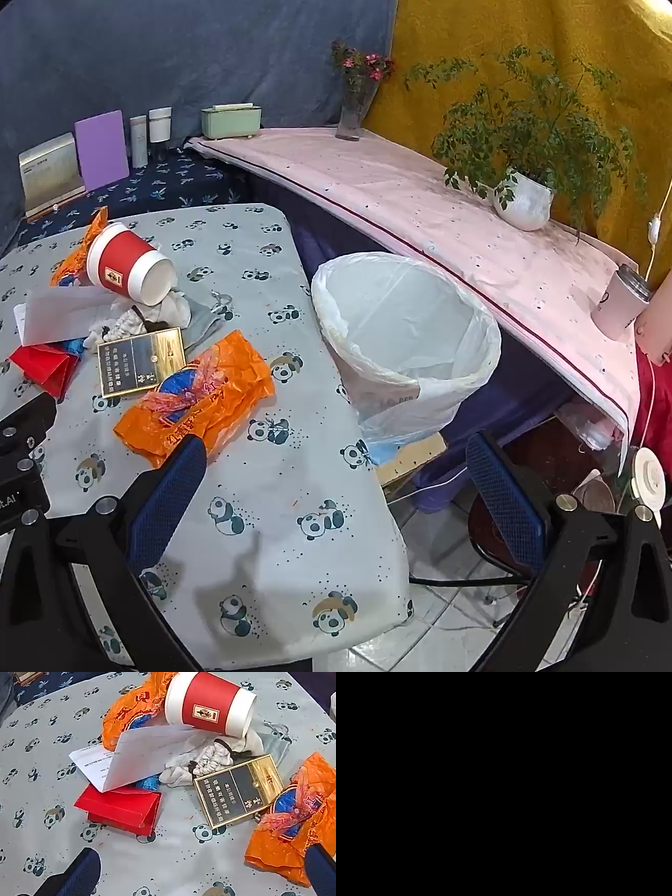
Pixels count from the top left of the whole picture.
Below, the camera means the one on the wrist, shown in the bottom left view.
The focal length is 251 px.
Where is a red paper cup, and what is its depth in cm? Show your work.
Pixel: (210, 703)
Edges: (166, 692), (253, 710)
Span in pixels = sqrt((253 - 166)**2 + (710 - 692)**2) = 89 px
Actual span ~ 9.2 cm
Distance from the camera = focal length * actual span / span in pixels = 251 * 9.2 / 89 = 25.9 cm
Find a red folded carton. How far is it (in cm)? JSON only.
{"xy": [120, 809], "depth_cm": 24.6}
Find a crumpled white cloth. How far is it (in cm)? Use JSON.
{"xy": [212, 756], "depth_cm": 27.8}
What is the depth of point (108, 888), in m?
0.22
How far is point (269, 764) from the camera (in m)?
0.27
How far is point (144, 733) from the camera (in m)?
0.22
